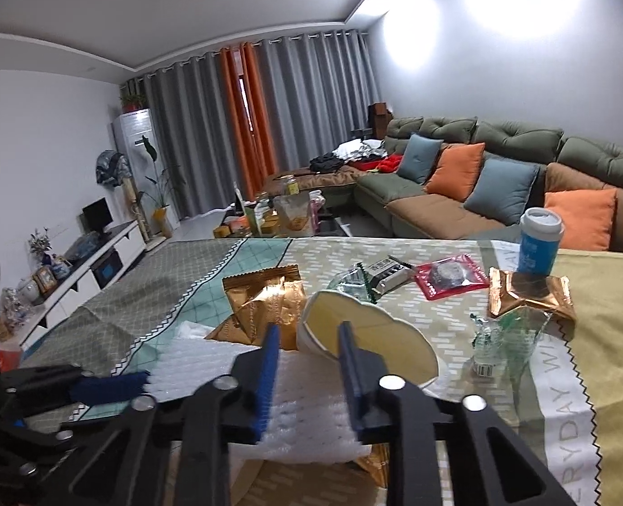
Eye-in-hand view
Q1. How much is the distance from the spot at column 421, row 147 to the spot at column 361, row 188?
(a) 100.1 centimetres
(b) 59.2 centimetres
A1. b

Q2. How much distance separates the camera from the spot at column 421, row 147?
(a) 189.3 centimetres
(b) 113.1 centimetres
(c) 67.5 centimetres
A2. a

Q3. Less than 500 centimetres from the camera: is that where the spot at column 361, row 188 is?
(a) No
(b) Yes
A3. b

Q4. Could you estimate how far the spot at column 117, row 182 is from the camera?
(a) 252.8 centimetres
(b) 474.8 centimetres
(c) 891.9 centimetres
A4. a

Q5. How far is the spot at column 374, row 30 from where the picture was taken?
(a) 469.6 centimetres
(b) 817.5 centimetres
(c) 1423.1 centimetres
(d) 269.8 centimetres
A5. d

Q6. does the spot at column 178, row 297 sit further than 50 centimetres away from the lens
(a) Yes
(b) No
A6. b

